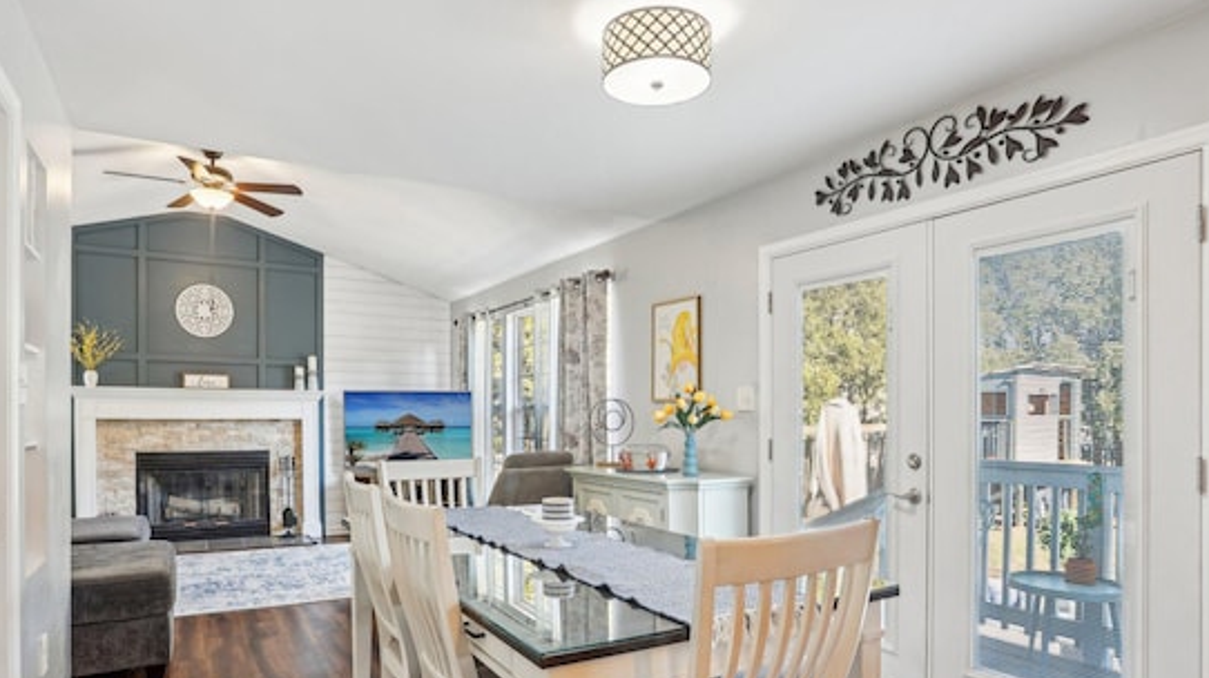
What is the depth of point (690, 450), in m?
3.968
